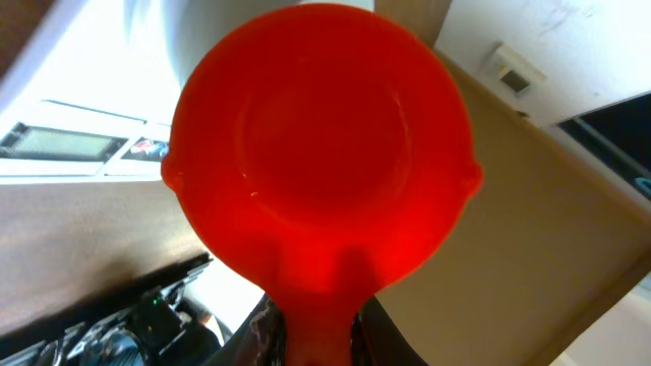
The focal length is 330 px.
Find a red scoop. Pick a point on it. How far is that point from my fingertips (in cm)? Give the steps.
Where the fingertips would meet: at (322, 300), depth ≈ 9.5 cm
Red scoop: at (321, 171), depth ≈ 8.9 cm
Forward = object depth - fingertip depth = 8.9 - 9.5 = -0.6 cm
Right of the fingertips ≈ 0.0 cm
Down from the fingertips ≈ -3.7 cm
Distance = √(forward² + right² + down²) = √((-0.6)² + 0.0² + (-3.7)²) = 3.7 cm
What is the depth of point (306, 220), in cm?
9.0
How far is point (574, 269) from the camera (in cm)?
91.7
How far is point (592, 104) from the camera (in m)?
0.684
